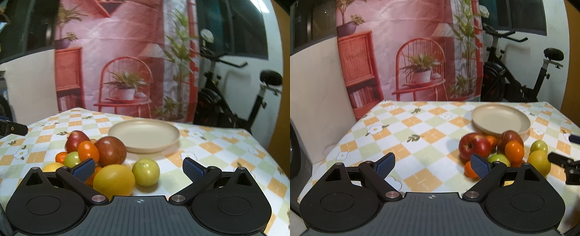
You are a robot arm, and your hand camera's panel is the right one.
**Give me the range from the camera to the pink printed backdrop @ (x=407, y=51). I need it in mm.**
Roughly 801 mm.

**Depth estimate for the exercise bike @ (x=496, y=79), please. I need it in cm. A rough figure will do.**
Roughly 126 cm.

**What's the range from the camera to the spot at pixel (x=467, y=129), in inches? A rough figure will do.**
Roughly 15 in.

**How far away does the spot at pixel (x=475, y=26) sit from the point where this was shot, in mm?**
Roughly 1009 mm.

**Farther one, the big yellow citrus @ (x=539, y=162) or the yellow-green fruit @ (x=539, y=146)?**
The yellow-green fruit.

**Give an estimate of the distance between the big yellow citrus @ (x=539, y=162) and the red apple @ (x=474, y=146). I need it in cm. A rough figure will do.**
Roughly 14 cm.

